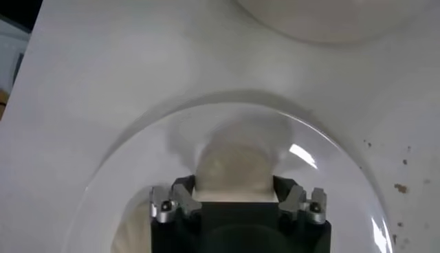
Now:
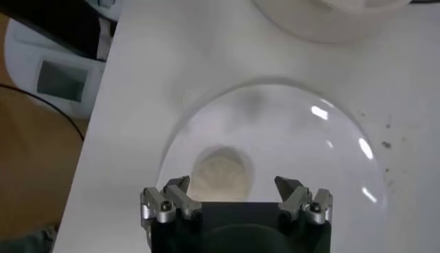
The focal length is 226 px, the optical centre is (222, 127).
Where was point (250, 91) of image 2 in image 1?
[209, 109]
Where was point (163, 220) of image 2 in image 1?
on the gripper
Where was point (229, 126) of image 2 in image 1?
[178, 156]
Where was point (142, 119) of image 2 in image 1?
[65, 143]
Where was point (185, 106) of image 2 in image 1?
[124, 127]
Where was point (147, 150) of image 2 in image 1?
[69, 184]
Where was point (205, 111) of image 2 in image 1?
[143, 137]
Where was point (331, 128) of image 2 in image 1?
[322, 165]
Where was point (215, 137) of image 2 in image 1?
[159, 172]
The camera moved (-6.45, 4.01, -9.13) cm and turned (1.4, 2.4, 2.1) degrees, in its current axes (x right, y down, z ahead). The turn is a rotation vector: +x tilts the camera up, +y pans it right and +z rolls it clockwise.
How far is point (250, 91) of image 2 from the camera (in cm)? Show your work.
Match in image 1: (209, 109)
Lens distortion: small
Corrected for the turn = (209, 109) rotated by (-1.4, -2.4, -2.1) degrees = (199, 115)
Parallax in x = 199 - 250 = -51 px
Pixels from centre = 199 - 222 = -23 px
Depth = (focal length * move right - pixels from centre * move ahead) / parallax = (226 * (-6.45) - (-23) * (-9.13)) / (-51) = (-1457.7 - 209.99) / (-51) = -1667.69 / (-51) = 32.7 cm
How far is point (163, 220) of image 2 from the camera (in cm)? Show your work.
Match in image 1: it moves with the camera, so can't triangulate
Estimated depth ≈ 14.1 cm
